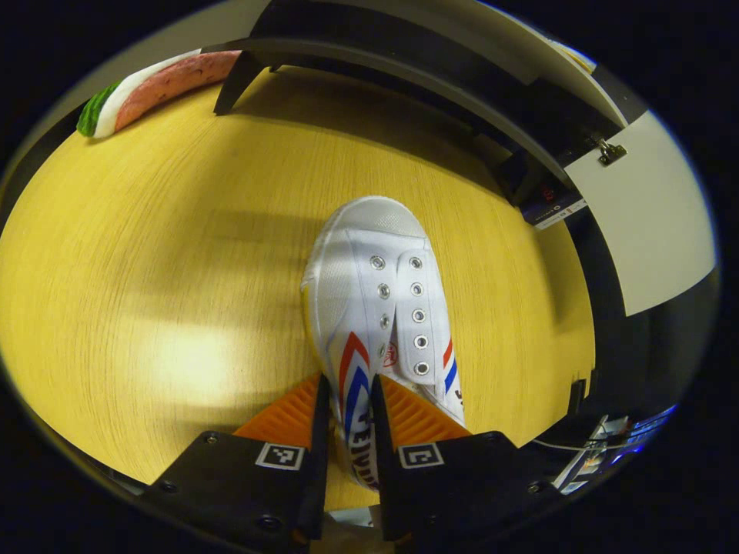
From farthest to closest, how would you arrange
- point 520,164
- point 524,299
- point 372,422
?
point 520,164, point 524,299, point 372,422

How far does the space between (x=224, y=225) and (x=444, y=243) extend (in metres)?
0.187

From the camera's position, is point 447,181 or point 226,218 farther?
point 447,181

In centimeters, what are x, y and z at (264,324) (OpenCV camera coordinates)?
(-6.3, 3.2, 13.5)

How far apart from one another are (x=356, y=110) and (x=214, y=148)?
20.4 centimetres

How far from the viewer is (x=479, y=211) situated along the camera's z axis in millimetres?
277

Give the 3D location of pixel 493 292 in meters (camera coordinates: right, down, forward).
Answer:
(0.126, 0.017, 0.227)

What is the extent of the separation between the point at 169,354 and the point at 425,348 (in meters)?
0.154

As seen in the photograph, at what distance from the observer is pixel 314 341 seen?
11.7cm

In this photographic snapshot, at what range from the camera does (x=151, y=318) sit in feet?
0.341

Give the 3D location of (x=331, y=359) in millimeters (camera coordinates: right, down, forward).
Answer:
(-18, 46, 113)

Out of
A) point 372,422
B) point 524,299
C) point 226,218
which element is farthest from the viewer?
point 524,299

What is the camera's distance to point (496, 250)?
26.0 cm

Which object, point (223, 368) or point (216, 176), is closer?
point (223, 368)

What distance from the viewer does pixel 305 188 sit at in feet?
0.596

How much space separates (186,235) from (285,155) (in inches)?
4.61

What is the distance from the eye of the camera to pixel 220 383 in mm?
111

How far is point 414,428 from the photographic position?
3.27 inches

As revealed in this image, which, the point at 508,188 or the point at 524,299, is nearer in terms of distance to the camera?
the point at 524,299

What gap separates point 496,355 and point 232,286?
229 millimetres

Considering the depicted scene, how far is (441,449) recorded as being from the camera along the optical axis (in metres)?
0.063

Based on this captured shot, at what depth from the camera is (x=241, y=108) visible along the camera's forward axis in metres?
0.186

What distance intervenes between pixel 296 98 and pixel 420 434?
0.382m
